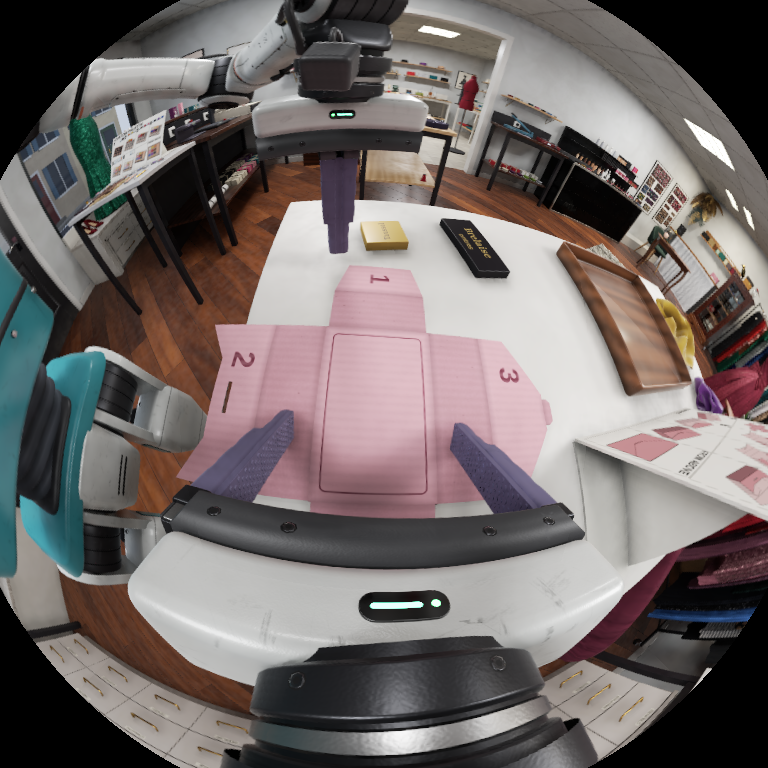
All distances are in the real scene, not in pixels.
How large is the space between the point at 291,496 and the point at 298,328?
0.156 meters

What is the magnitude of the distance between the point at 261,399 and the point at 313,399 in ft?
0.156

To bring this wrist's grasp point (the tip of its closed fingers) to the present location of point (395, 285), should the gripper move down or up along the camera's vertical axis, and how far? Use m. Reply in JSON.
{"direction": "up", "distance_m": 0.150}

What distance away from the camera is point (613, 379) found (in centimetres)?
27.4

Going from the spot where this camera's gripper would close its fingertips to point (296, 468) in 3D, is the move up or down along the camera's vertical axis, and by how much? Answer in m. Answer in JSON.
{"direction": "down", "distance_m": 0.029}

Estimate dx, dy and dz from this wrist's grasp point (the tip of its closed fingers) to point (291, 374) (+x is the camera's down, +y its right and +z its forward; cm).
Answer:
(-4.6, -7.5, 2.0)

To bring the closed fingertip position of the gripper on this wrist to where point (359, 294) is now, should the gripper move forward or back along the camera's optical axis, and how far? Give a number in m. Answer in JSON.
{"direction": "forward", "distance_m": 0.067}

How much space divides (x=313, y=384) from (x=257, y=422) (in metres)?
0.060

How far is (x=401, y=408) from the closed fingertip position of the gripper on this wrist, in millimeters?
34

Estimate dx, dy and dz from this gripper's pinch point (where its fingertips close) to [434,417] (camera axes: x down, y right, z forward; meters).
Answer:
(-0.009, 0.052, 0.018)

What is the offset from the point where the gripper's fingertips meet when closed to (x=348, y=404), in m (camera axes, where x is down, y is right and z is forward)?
(-0.021, -0.022, 0.014)

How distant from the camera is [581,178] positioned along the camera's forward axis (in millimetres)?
1905

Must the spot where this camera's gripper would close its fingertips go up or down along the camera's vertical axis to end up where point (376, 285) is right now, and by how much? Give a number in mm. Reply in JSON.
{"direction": "up", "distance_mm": 148}

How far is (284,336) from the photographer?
9.47 inches

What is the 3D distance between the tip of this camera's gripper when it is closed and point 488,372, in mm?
130

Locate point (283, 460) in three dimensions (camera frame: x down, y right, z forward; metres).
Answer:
(0.061, -0.080, 0.193)

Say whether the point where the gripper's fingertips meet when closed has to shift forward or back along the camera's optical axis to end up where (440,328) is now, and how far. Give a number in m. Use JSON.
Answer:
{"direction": "forward", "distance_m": 0.061}

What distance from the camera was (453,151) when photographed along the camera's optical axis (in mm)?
3035

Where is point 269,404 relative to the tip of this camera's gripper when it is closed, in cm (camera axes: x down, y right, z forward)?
(-2.0, -9.1, 0.6)

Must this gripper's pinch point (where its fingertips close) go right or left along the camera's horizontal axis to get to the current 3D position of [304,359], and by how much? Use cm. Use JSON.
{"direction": "left", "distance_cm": 6.5}
